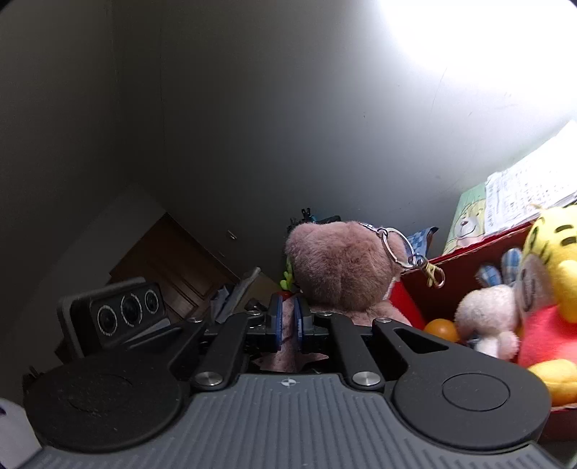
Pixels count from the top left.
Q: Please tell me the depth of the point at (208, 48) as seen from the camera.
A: Roughly 74.4 centimetres
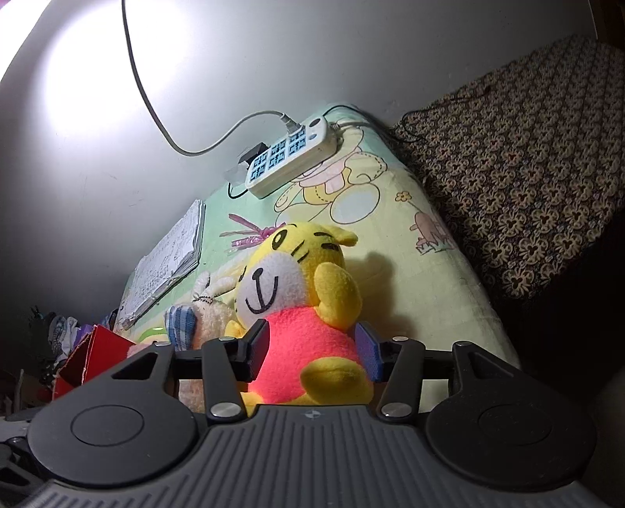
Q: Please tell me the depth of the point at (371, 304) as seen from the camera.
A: Roughly 24.6 centimetres
